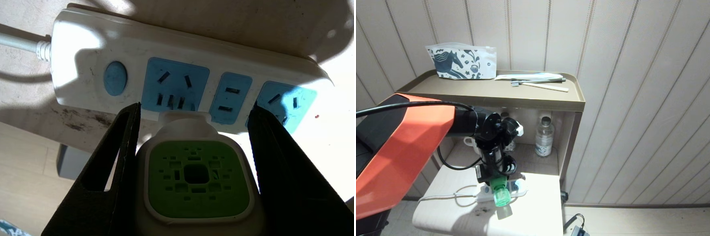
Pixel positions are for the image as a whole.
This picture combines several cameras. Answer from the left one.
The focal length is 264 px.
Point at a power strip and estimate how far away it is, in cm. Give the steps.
Location: (177, 71)
Edge pixels: (51, 52), (313, 106)
Size in pixels = sqrt((313 - 51)^2 + (106 - 52)^2) = 268 px
Physical size ≈ 15.4 cm
Distance = focal length * physical size / size in pixels = 264 * 15.4 / 268 = 15.2 cm
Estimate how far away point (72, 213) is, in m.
0.07
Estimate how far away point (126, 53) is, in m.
0.14
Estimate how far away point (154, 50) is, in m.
0.14
